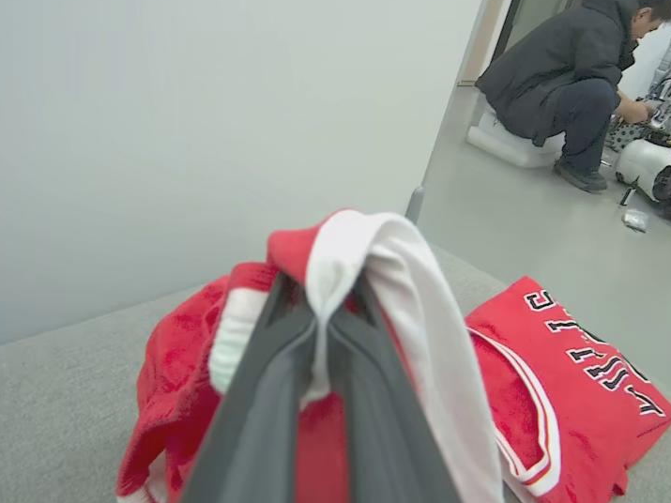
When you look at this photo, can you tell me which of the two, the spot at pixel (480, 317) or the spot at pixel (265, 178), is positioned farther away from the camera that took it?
The spot at pixel (265, 178)
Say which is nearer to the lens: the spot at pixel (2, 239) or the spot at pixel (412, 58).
The spot at pixel (2, 239)
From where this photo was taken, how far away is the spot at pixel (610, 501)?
33.6 centimetres
